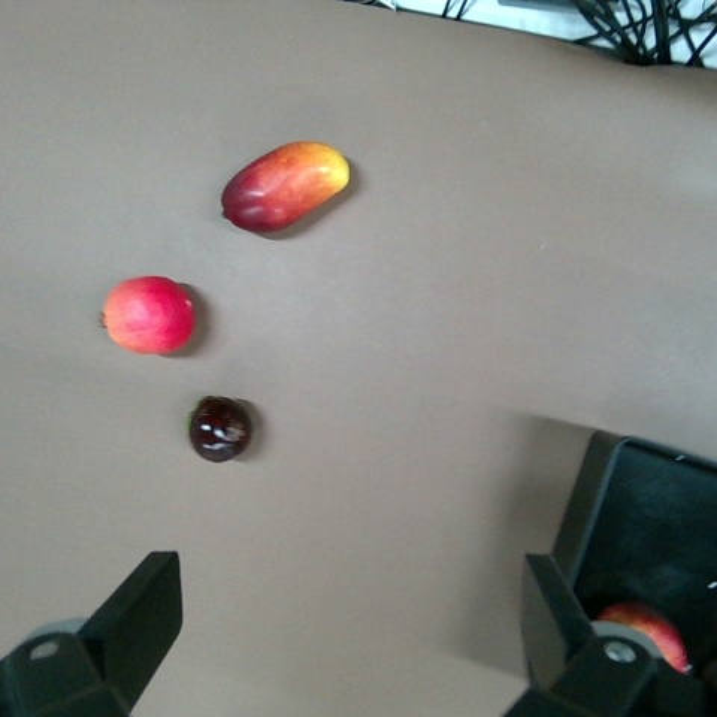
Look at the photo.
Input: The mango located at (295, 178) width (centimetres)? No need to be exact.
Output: 6cm
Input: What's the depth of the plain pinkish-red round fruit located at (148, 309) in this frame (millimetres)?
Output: 519mm
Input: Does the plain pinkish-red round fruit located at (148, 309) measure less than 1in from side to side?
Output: No
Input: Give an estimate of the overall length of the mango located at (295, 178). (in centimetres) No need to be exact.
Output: 12cm
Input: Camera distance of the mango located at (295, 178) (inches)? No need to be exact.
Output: 20in
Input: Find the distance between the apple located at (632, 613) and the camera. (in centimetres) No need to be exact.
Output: 51cm
